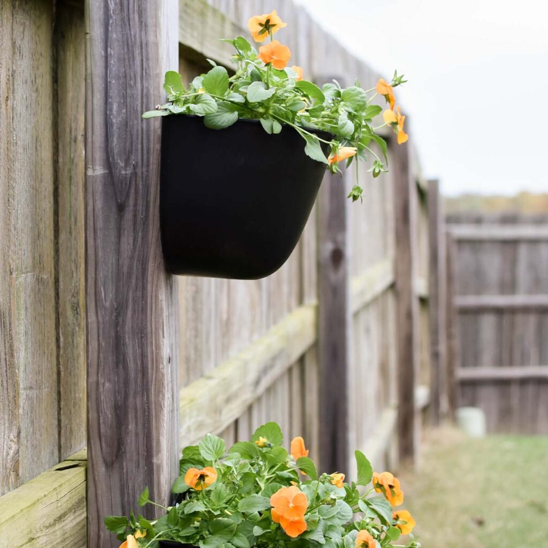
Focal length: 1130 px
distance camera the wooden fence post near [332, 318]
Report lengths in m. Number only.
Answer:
3.89
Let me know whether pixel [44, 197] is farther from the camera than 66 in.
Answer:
Yes
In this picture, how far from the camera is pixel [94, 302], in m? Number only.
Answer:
2.13
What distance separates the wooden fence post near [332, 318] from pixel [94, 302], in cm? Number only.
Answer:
184
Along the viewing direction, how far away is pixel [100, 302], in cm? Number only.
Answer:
213
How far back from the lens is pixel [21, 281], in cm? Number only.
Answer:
209
